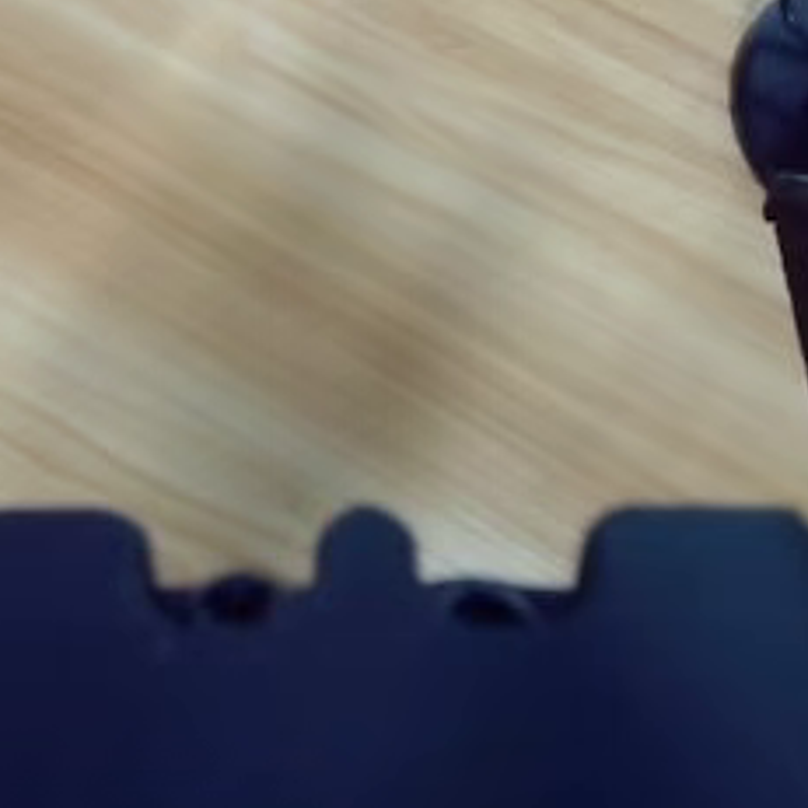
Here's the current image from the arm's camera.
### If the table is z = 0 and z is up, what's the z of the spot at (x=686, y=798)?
Its height is 0.276 m.

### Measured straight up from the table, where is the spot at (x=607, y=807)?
It's 0.276 m up.

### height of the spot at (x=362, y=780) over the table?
Its height is 0.275 m.

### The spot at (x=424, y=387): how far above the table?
It's 0.000 m up.

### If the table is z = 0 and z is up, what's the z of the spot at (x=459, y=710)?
It's 0.272 m up.

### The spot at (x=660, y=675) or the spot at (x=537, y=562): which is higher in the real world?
It's the spot at (x=660, y=675).

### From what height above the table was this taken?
The camera is at 0.328 m.

